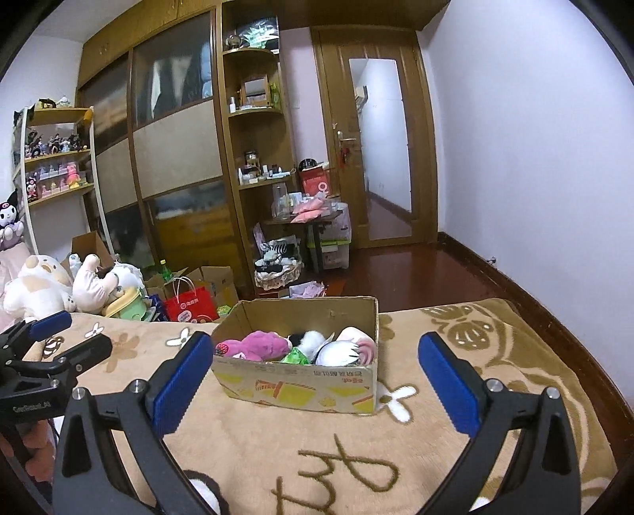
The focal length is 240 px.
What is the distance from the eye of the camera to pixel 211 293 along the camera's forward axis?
46.45 inches

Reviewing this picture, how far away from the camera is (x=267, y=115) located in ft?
4.25

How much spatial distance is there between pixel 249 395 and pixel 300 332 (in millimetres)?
149

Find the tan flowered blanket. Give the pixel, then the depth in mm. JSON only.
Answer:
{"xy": [277, 448], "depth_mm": 256}

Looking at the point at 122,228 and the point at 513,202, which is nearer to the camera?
the point at 513,202

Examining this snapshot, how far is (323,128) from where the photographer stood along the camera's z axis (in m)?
1.69

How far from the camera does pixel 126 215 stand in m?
1.41

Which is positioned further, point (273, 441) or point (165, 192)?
point (165, 192)

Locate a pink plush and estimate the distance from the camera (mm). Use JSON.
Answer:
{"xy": [262, 344], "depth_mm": 340}

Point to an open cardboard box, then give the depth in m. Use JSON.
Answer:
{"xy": [301, 386], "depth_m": 0.286}

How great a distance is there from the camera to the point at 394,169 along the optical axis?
1857 millimetres

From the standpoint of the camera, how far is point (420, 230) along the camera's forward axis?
6.622 ft

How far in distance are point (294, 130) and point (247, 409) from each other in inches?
73.25

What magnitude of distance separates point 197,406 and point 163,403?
0.36m

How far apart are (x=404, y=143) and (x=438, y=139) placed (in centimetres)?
31.4

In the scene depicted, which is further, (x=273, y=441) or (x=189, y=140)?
(x=189, y=140)

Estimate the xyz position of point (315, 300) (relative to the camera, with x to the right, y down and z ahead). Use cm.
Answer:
(-0.1, 6.1, 39.8)

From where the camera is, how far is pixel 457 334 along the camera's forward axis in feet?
1.29

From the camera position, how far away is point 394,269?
171.4cm

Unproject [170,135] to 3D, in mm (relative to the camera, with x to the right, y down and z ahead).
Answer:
(-889, -782, 1150)
